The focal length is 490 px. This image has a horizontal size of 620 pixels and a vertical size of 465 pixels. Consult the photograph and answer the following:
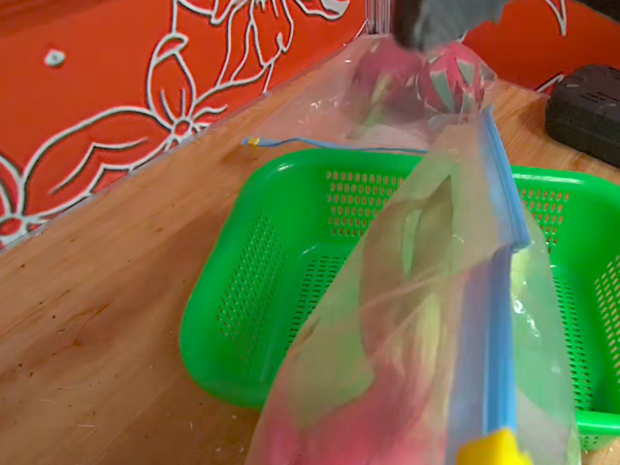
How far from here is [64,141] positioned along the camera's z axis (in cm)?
62.5

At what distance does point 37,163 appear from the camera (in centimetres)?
61.2

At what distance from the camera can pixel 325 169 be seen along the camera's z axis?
0.504 m

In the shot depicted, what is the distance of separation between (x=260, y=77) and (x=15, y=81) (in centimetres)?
33.7

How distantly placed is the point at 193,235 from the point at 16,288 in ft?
0.542

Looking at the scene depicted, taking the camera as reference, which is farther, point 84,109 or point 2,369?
point 84,109

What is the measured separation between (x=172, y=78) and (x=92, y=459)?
0.454 m

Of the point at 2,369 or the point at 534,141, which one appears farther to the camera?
the point at 534,141

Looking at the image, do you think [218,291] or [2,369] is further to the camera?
[2,369]

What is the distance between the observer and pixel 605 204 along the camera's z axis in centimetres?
43.0

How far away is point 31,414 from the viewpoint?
44.2 centimetres

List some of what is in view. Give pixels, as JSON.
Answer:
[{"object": "blue zip strip", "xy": [497, 315]}]

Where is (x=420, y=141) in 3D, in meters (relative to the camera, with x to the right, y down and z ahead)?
(0.154, -0.115, 0.665)

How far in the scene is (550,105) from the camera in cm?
64.0

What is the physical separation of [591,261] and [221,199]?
1.379 feet

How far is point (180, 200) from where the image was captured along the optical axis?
2.049 ft

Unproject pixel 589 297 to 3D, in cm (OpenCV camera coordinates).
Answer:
(28.1, 6.0, 44.7)

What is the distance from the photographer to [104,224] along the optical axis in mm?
602
